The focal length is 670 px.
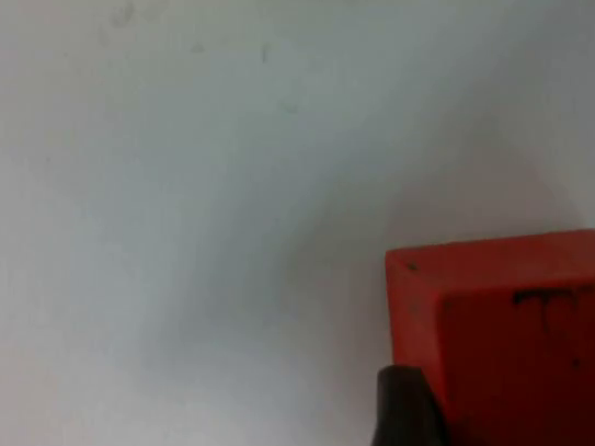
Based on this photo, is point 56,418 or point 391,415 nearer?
point 391,415

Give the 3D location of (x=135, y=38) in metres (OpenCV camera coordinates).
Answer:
(-0.033, -0.037, 0.137)

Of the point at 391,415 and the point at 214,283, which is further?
the point at 214,283

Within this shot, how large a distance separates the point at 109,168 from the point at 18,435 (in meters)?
0.061

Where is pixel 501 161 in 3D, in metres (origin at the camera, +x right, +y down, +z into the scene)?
(0.043, -0.013, 0.141)

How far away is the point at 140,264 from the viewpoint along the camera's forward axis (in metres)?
0.141

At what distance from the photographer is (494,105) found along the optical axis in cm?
14.0

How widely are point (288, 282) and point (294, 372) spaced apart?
0.064ft

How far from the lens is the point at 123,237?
0.462 feet

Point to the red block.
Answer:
(536,338)

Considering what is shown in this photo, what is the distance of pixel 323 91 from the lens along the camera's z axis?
138 millimetres

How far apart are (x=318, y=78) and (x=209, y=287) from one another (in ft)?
0.162

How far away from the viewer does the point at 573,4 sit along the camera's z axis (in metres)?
0.138

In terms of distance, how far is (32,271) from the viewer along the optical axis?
142 millimetres

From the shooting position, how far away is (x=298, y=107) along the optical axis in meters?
0.139

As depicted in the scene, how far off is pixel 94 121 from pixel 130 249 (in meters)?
0.027

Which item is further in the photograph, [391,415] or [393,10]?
[393,10]

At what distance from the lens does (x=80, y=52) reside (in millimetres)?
138
